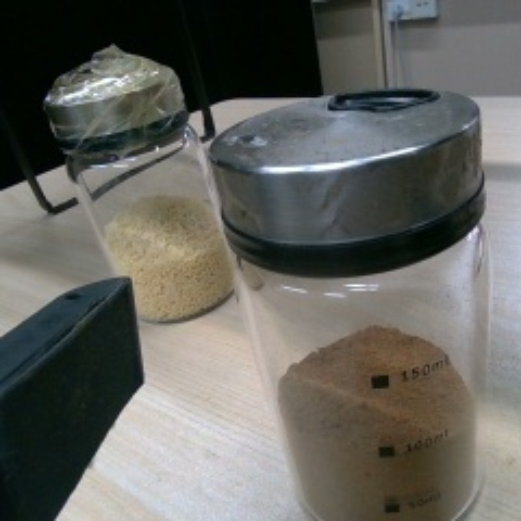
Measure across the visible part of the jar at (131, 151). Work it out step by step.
Actual span ≈ 12.2 cm
Edge pixels: (95, 52), (191, 315)
Span in pixels = √((191 − 95)² + (315 − 52)²) = 280 px
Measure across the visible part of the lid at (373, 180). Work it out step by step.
Actual span ≈ 4.9 cm
Edge pixels: (219, 195), (481, 171)
Span in pixels = √((481 − 219)² + (195 − 171)²) = 263 px
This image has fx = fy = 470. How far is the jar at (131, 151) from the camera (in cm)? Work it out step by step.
Distance from the camera = focal length × actual span / span in pixels = 470 × 12.2 / 280 = 20.5 cm
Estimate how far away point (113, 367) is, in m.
0.077
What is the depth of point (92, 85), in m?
0.183
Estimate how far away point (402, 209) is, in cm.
8.0
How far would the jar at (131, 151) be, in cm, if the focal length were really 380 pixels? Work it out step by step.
Distance from the camera = focal length × actual span / span in pixels = 380 × 12.2 / 280 = 16.6 cm
